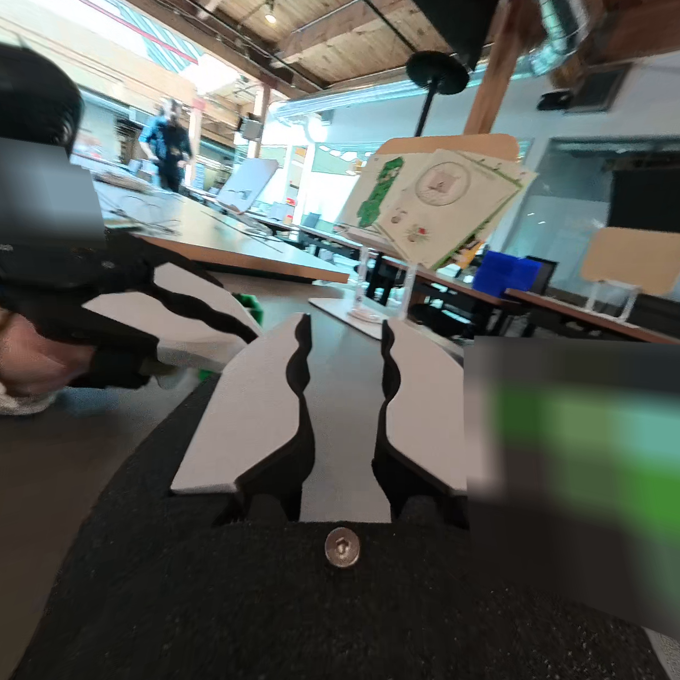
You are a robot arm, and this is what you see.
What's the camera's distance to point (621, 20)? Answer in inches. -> 109.7 inches
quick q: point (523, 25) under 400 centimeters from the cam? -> yes
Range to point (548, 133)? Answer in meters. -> 3.303 meters
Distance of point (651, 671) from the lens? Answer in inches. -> 1.6 inches
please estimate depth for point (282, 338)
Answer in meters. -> 0.108 meters
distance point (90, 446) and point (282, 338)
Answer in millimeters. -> 174 millimeters
